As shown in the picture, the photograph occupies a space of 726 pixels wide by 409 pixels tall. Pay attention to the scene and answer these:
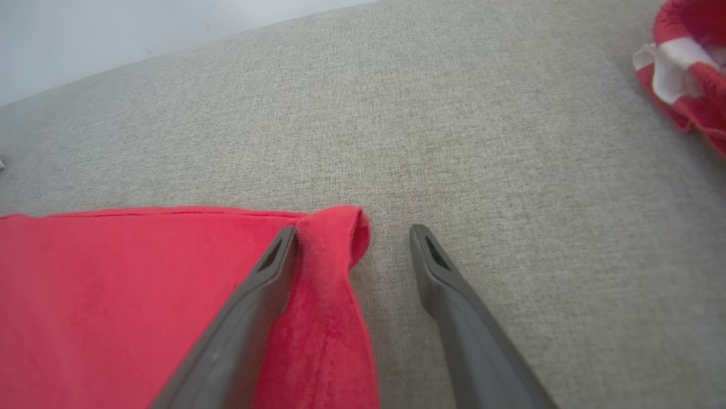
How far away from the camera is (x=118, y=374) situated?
9.9 centimetres

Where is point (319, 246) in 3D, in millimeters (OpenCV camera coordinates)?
(-16, 8, 104)

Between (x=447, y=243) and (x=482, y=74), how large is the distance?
0.311ft

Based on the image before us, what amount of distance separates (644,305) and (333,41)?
8.08 inches

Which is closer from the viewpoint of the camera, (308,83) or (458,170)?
(458,170)

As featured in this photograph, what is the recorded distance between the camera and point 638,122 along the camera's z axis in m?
0.109

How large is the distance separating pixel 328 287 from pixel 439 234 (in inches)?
1.74

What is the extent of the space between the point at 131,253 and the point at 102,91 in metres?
0.189

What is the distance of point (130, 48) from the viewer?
1.258 ft

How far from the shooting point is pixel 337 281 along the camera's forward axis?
96 millimetres

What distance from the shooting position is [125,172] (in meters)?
0.152

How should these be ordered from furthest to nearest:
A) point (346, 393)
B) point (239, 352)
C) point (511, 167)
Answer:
point (511, 167), point (346, 393), point (239, 352)

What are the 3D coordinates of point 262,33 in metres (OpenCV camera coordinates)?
(-0.078, -0.151, 0.215)

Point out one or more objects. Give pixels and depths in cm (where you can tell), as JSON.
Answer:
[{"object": "jersey", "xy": [113, 295], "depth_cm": 11.4}, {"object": "crumpled garment", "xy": [692, 86]}]

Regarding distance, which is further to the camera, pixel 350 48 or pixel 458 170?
pixel 350 48

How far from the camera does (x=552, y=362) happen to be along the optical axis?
80 millimetres

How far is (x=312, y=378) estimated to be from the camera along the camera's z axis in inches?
3.44

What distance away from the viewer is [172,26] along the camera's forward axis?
0.364 meters
